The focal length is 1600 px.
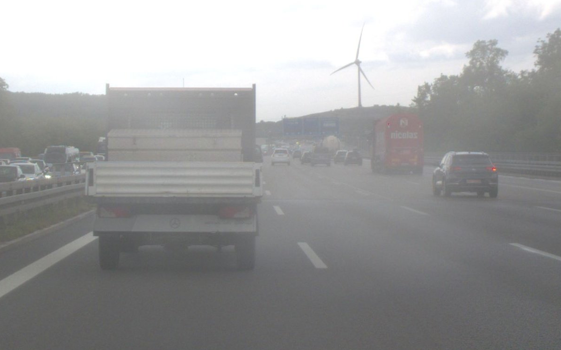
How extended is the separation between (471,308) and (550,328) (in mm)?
1860

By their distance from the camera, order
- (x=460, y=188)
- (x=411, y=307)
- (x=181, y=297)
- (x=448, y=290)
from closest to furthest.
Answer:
(x=411, y=307) → (x=181, y=297) → (x=448, y=290) → (x=460, y=188)

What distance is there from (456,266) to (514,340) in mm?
7991

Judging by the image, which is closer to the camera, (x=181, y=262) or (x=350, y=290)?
(x=350, y=290)

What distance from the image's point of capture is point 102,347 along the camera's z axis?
12170 millimetres

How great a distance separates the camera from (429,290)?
56.8 ft

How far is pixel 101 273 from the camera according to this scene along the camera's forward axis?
58.9 feet

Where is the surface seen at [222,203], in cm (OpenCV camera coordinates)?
(-63, 30, 1723)

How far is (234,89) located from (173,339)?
7.58m

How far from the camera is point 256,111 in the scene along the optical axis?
790 inches

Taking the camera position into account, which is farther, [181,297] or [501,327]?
[181,297]

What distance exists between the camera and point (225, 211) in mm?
17660

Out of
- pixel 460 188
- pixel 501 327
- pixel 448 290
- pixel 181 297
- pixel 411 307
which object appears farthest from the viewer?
pixel 460 188

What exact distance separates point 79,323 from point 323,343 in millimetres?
2490

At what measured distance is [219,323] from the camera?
13.8 metres

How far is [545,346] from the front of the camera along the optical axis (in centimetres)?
1230

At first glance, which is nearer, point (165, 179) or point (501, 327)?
point (501, 327)

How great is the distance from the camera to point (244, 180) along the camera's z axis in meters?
17.3

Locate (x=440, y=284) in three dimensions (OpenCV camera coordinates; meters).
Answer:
(1.80, 1.22, 18.07)

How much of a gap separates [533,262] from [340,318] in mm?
8020

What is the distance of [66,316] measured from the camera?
14.6m

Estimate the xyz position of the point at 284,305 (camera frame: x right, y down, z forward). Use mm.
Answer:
(38, 1268, 15649)

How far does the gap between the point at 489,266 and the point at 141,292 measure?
18.3ft
